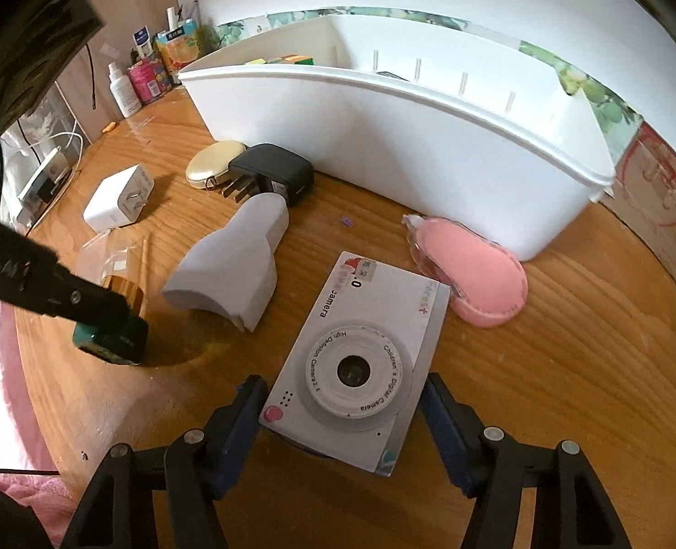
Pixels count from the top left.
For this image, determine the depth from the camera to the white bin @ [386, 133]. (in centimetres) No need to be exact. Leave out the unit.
13
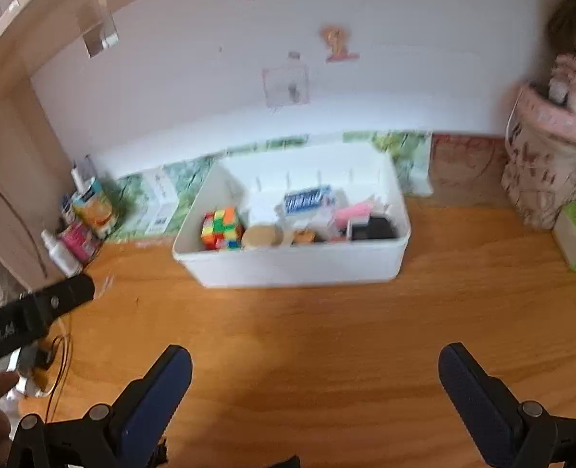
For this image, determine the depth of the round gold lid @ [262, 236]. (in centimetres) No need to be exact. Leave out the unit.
45
